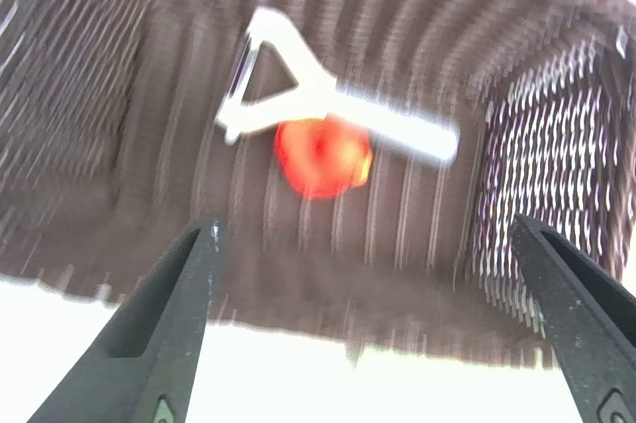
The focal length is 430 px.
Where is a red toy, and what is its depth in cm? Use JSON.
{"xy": [321, 157], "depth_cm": 27.2}
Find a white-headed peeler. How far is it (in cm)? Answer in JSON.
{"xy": [323, 98], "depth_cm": 27.3}
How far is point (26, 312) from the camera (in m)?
0.24
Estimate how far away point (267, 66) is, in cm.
27.2
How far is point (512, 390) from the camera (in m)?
0.31
